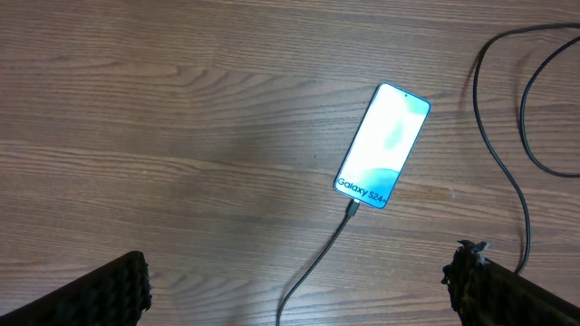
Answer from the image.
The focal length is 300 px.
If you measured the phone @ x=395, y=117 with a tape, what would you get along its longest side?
Estimated 157 mm.
